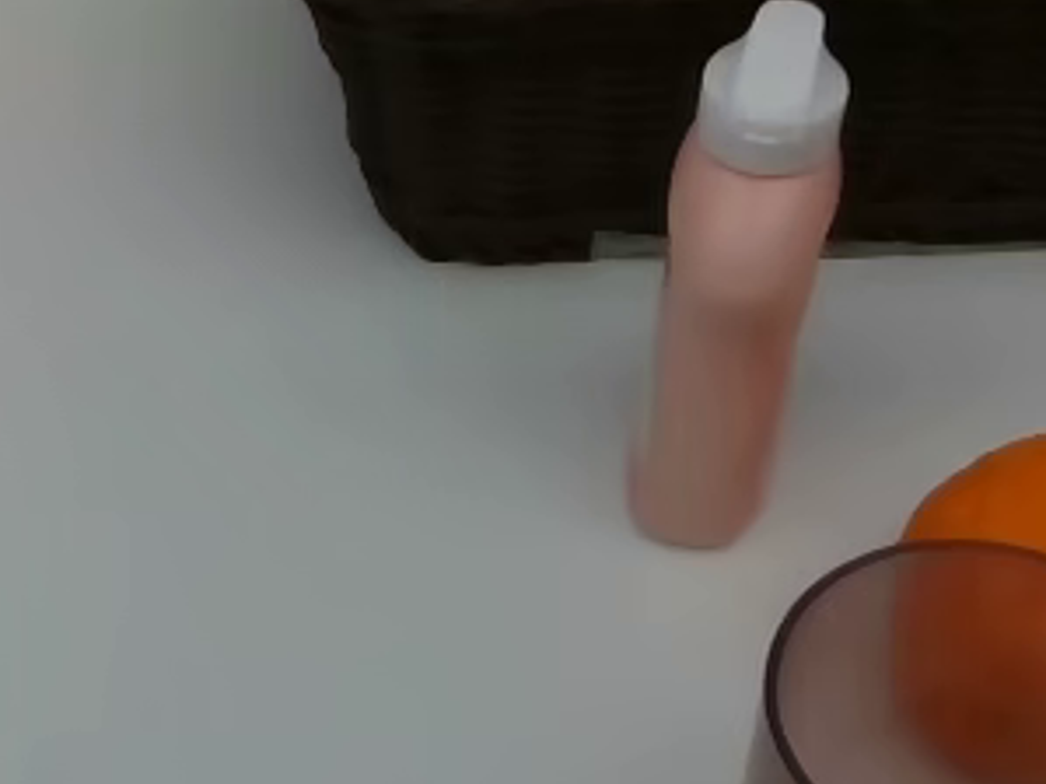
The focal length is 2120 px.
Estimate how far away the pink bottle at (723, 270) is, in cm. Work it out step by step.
Real span ≈ 2.9 cm
Endpoints: (671, 257), (810, 292)
Span in pixels = √((810 − 671)² + (292 − 257)²) = 143 px
Depth = focal length × real span / span in pixels = 2120 × 2.9 / 143 = 43.0 cm
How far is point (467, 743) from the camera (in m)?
0.46
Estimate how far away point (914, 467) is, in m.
0.50
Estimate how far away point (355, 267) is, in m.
0.54
